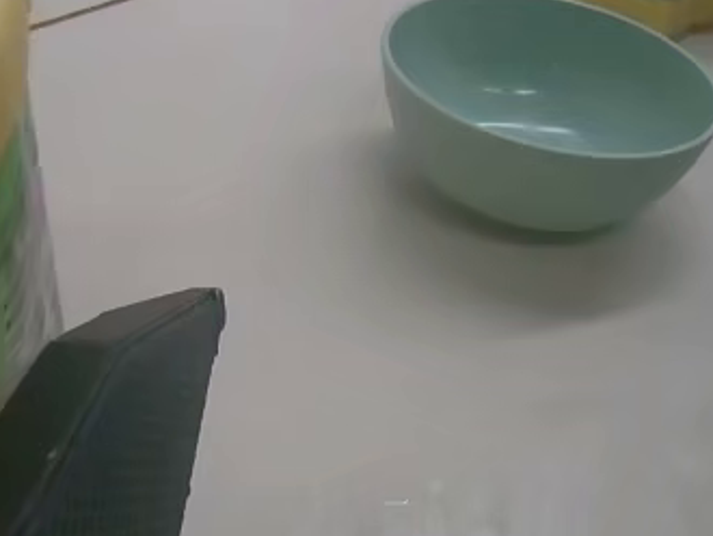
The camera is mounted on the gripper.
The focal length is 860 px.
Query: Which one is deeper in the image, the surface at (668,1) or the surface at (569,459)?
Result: The surface at (668,1)
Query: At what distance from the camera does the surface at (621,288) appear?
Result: 29.3 centimeters
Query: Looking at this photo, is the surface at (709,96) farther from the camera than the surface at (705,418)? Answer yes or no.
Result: Yes
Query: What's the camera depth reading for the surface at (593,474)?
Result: 23.4 centimeters
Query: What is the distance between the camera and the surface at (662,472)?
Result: 23.4 centimeters
